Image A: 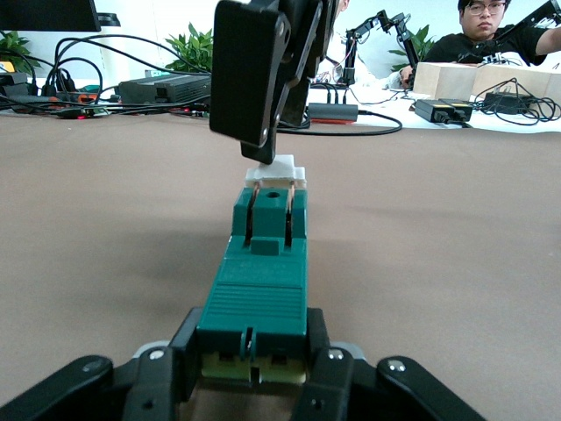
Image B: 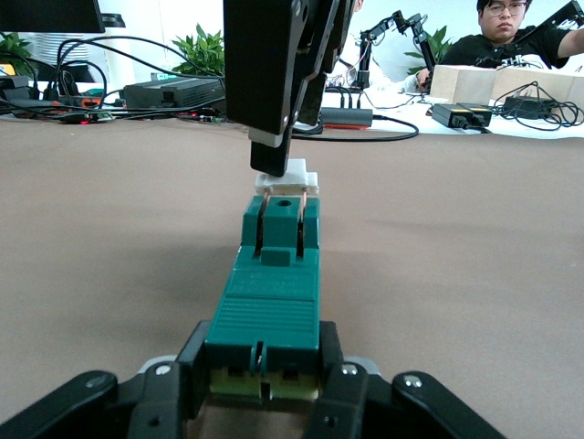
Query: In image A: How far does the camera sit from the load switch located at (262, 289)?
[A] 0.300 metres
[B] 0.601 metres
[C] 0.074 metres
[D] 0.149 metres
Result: D
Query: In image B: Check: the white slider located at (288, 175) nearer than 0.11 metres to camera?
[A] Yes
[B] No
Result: B
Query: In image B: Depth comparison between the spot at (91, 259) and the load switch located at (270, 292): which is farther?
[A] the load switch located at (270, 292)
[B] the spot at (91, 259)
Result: B
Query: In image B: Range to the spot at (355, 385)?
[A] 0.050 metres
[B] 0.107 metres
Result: B
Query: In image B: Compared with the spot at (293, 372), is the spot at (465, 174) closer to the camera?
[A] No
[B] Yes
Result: A
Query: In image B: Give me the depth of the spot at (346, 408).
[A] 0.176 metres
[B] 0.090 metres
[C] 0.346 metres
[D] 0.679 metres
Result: B
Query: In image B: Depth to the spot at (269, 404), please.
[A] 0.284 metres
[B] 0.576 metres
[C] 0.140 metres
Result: C
